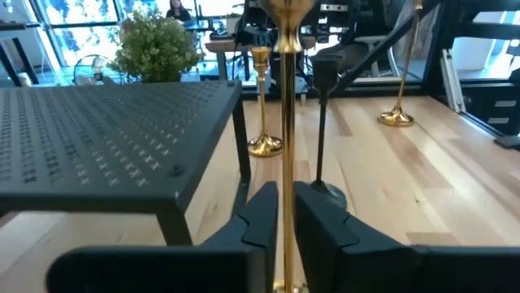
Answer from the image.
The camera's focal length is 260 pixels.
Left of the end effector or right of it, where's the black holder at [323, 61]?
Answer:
Right
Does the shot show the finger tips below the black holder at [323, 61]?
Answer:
Yes
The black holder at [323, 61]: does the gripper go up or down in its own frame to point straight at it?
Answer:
Up
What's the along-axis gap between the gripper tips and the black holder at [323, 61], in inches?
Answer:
6.5 in
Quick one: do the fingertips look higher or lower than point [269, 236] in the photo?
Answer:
Higher
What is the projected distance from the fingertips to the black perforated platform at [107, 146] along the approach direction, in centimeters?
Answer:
7.2 cm
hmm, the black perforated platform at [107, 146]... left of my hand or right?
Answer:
Left
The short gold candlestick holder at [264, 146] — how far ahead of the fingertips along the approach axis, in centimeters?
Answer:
33.6 cm
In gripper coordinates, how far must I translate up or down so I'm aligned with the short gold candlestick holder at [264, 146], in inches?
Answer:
Down by 3.8 in
